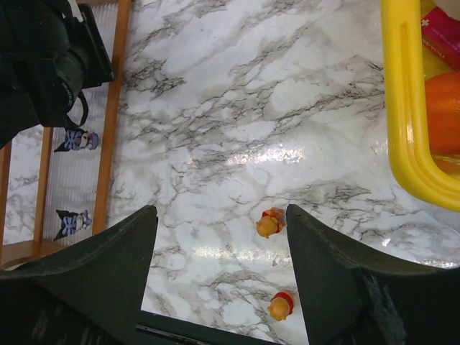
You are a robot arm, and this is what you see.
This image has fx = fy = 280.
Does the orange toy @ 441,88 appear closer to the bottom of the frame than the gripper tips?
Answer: No.
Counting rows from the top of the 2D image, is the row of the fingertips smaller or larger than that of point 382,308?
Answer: The row number is smaller for the fingertips.
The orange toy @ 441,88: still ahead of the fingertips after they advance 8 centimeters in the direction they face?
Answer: yes
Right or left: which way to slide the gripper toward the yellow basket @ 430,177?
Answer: Right, I think.
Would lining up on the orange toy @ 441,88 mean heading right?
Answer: yes
